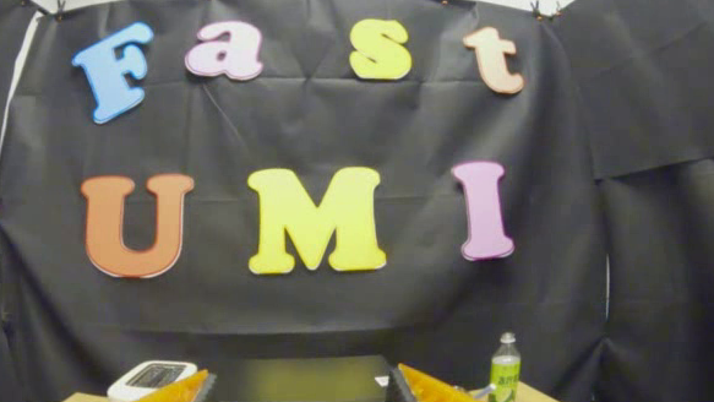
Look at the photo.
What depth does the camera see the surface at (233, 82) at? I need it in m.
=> 1.021
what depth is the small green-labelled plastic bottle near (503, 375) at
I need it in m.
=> 0.654
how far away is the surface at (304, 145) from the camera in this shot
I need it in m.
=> 1.021
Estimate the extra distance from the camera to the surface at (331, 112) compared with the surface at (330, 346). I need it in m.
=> 0.166
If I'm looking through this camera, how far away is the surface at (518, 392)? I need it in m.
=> 0.759
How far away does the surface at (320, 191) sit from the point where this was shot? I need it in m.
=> 1.001
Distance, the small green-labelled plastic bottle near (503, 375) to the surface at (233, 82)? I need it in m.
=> 1.056
